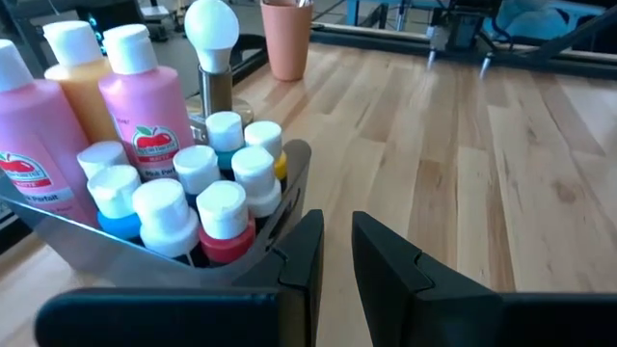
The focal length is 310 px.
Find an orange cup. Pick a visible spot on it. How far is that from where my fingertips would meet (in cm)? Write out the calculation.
Where the fingertips would meet: pixel (339, 230), depth ≈ 11.0 cm
Orange cup: pixel (287, 18), depth ≈ 48.0 cm
Ahead = object depth - fingertip depth = 48.0 - 11.0 = 37.0 cm
Right of the fingertips ≈ -4.5 cm
Down from the fingertips ≈ -26.2 cm
Total distance = sqrt(ahead^2 + right^2 + down^2) = sqrt(37.0^2 + (-4.5)^2 + (-26.2)^2) = 45.6 cm
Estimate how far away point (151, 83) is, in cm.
19.7
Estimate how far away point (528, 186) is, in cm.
34.2
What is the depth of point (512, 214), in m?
0.31
